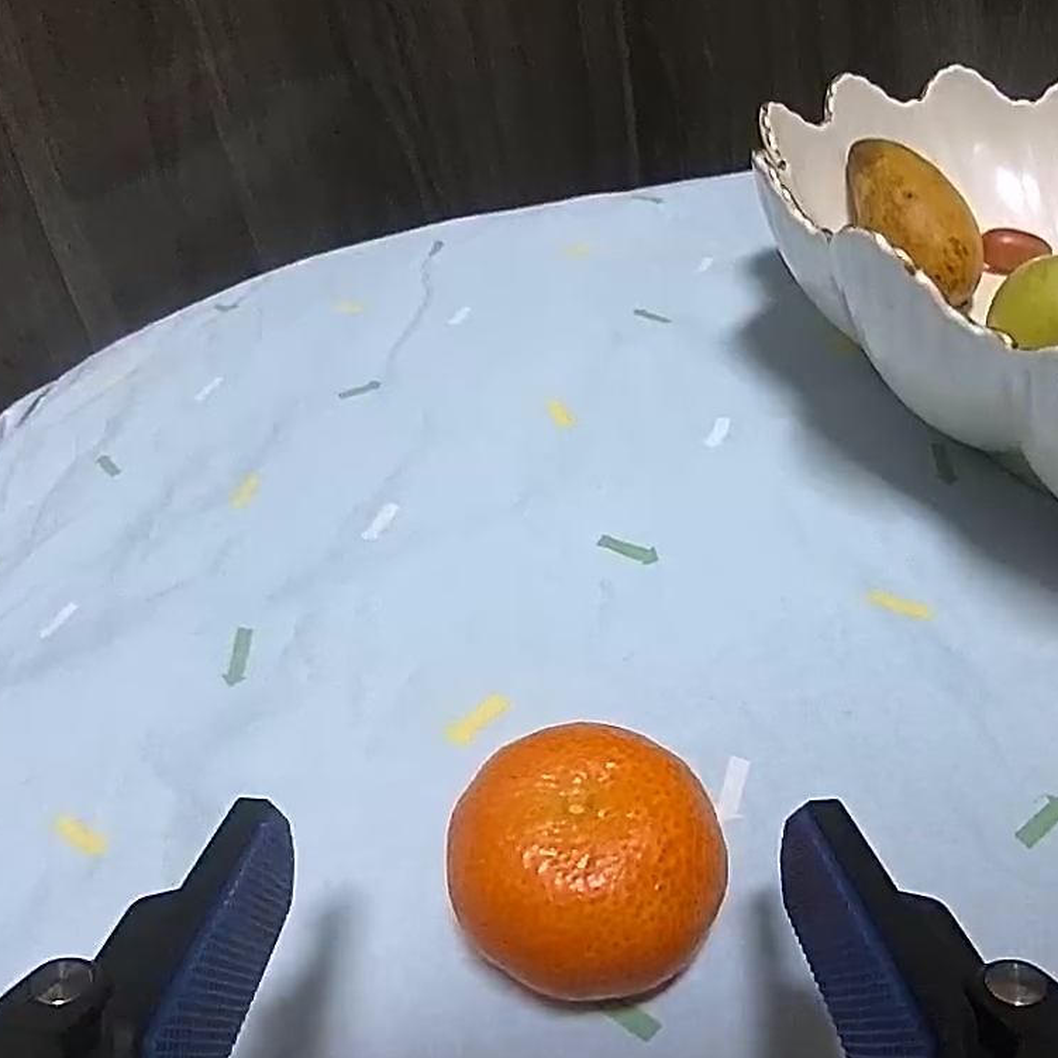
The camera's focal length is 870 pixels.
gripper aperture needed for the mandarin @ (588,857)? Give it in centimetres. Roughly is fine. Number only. 4
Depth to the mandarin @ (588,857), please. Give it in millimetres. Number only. 120
